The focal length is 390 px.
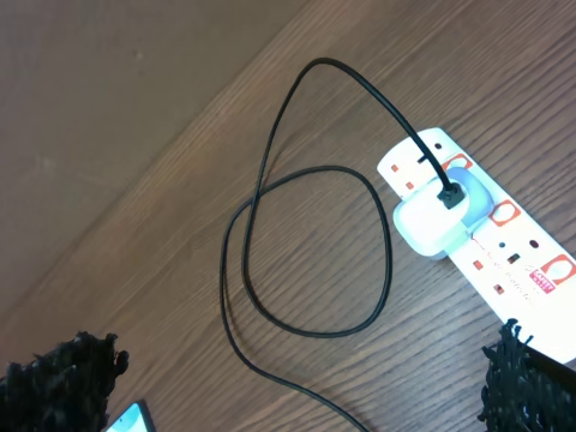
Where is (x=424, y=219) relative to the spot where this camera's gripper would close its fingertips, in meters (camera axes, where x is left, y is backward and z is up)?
(-0.098, -0.191, 0.032)

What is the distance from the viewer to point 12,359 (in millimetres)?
668

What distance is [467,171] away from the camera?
0.922 feet

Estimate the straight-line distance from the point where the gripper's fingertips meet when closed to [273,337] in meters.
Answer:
0.319

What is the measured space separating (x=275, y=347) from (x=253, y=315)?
43mm

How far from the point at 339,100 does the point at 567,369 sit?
15.09 inches

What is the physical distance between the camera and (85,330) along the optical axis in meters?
0.576

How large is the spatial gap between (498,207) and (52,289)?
0.665 meters

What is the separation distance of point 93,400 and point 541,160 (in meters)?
0.336

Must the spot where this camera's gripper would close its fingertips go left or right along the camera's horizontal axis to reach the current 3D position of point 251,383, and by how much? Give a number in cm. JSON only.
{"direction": "left", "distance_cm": 4.1}

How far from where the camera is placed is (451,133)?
13.61 inches

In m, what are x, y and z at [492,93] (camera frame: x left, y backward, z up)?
(-0.181, -0.333, 0.109)

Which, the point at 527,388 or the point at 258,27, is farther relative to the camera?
the point at 258,27

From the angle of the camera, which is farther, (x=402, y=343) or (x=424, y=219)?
(x=402, y=343)

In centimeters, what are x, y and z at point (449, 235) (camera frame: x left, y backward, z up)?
(-11.7, -27.6, -1.4)

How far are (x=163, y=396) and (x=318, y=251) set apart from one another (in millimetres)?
259

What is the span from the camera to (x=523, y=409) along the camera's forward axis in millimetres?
80

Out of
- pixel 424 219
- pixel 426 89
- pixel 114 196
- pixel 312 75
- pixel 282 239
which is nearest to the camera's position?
pixel 424 219

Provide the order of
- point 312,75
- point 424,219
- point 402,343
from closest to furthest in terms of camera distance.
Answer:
point 424,219, point 402,343, point 312,75

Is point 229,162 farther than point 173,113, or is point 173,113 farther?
point 173,113

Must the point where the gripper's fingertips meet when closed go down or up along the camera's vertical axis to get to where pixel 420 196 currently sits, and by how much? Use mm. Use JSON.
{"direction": "up", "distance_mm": 49}

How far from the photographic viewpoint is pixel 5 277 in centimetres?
64.1

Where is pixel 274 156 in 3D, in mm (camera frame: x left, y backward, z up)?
(15, -456, 69)

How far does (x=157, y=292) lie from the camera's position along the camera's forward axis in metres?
0.509

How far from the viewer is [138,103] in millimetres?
501

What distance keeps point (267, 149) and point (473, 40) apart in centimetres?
23.9

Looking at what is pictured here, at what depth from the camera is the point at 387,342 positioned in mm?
336
